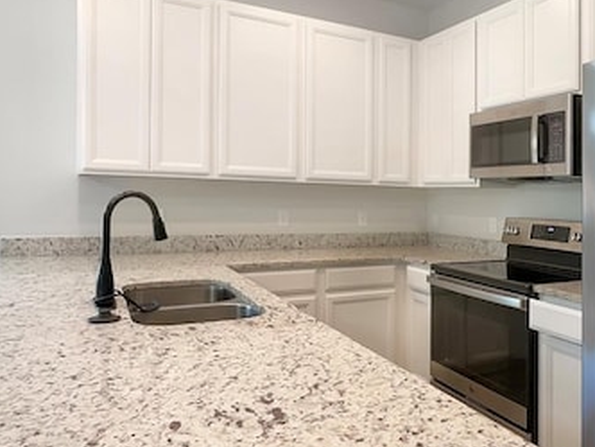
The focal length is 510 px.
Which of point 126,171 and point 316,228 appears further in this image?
point 316,228

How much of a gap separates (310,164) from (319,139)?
0.18 metres

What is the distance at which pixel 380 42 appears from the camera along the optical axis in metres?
3.46

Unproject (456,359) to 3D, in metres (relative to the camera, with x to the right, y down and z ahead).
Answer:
(0.83, 0.71, 2.53)

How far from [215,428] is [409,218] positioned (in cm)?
338

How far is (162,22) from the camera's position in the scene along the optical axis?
300 centimetres

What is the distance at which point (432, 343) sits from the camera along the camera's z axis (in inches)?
109

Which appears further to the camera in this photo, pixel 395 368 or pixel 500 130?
pixel 500 130

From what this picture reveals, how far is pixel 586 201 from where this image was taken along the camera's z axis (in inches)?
64.9

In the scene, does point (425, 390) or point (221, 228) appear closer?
point (425, 390)

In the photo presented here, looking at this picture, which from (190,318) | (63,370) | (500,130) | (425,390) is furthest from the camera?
(500,130)

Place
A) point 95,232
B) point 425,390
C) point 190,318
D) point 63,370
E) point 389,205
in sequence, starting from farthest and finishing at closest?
1. point 389,205
2. point 95,232
3. point 190,318
4. point 63,370
5. point 425,390

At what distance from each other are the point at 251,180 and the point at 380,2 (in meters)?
1.75

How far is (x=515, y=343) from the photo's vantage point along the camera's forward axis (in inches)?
81.9

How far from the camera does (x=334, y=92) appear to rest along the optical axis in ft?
11.0

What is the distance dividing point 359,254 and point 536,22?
1717 mm

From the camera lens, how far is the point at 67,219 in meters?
3.17

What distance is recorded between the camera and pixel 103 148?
2.93m

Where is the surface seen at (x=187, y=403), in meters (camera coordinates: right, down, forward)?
(-0.17, 0.29, 0.84)

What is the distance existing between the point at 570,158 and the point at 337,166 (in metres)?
1.58

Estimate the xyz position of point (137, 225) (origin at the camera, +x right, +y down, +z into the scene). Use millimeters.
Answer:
(-926, 19, 3272)

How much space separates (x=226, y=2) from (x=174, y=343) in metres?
2.45

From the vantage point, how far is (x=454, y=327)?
8.39ft
